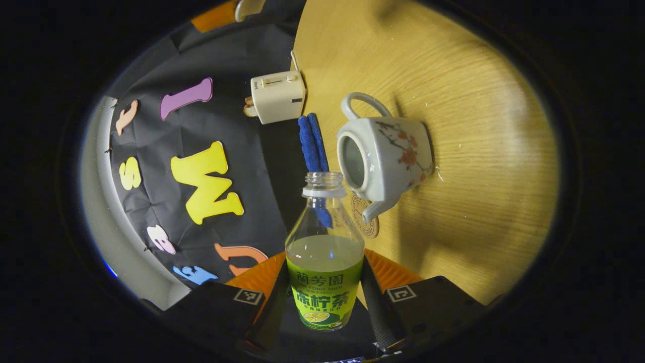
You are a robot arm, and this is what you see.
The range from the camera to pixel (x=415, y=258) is 15.9 cm.
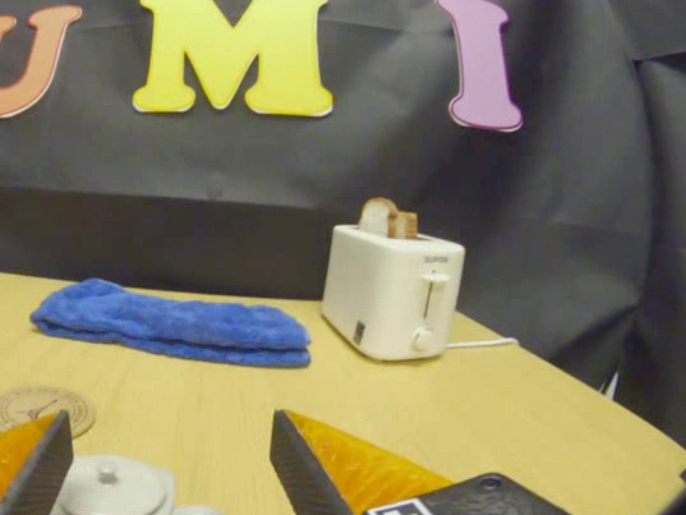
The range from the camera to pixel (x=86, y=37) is 55.9 cm.
